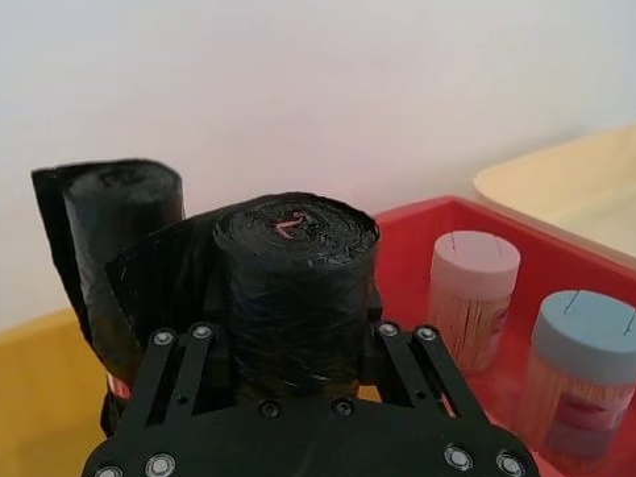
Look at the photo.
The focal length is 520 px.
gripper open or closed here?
partly open, closed around an object
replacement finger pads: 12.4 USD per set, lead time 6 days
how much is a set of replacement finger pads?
A set costs 12.4 USD.
How far away does the point at (327,440) sit from the point where this was shot?
Approximately 10.5cm.
How much farther off is the point at (616,70) than the point at (37,52)?
Approximately 42.2cm.
What's the camera-distance offset of the point at (46,112) beyond the garbage bag near (292,281)?
Approximately 14.3cm.
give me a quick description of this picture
A black gripper is at a roll of black plastic bags, with another black roll to the left, a yellow bin below, a red bin with two toothpick jars on the right, and a cream tray behind it.
Quick one: depth of the point at (42,398)?
Approximately 27.4cm.
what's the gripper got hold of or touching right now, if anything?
a roll of black plastic bags
